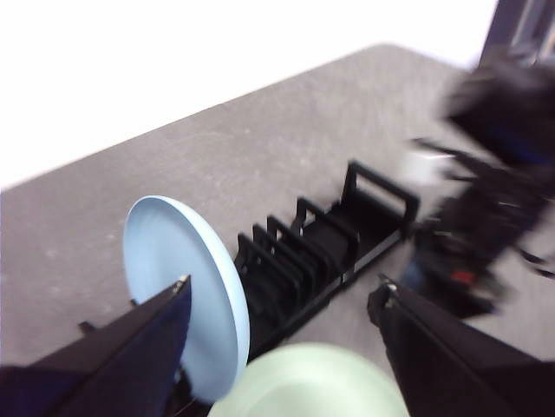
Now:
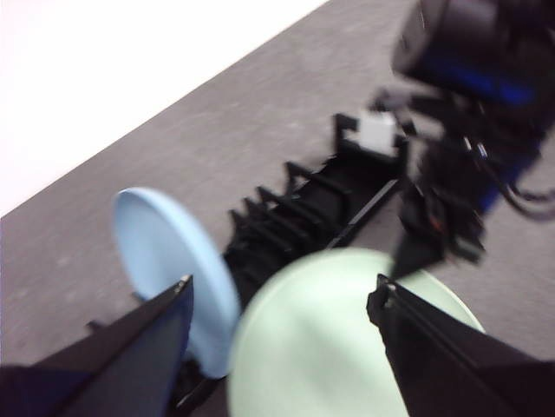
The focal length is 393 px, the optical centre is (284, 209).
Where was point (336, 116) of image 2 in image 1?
[351, 162]
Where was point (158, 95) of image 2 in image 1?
[173, 106]
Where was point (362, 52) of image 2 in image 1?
[374, 107]
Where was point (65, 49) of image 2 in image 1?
[96, 45]
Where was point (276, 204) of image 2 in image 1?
[282, 235]
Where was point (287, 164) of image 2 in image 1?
[299, 198]
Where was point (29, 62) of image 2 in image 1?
[58, 49]
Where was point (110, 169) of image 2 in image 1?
[113, 169]
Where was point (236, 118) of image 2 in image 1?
[247, 144]
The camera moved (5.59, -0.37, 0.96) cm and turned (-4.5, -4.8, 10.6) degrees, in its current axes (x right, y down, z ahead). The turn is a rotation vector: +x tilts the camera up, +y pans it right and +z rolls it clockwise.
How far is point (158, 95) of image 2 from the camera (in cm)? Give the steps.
Match in image 1: (173, 106)
Lens distortion: small
Corrected for the turn = (173, 106) rotated by (4.5, 4.8, -10.6) degrees = (186, 94)
Shift in x = 186 - 158 = 28 px
Pixels from centre = 186 - 284 = -98 px
Depth = (focal length * move right - pixels from centre * move ahead) / shift = (393 * 5.59 - (-98) * 0.96) / 28 = (2196.87 - (-94.08)) / 28 = 2290.95 / 28 = 81.8 cm
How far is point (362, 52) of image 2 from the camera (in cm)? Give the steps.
Match in image 1: (374, 107)
Lens distortion: small
Corrected for the turn = (374, 107) rotated by (4.5, 4.8, -10.6) degrees = (388, 52)
Shift in x = 388 - 362 = 26 px
Pixels from centre = 388 - 284 = 104 px
Depth = (focal length * move right - pixels from centre * move ahead) / shift = (393 * 5.59 - 104 * 0.96) / 26 = (2196.87 - 99.84) / 26 = 2097.03 / 26 = 80.7 cm
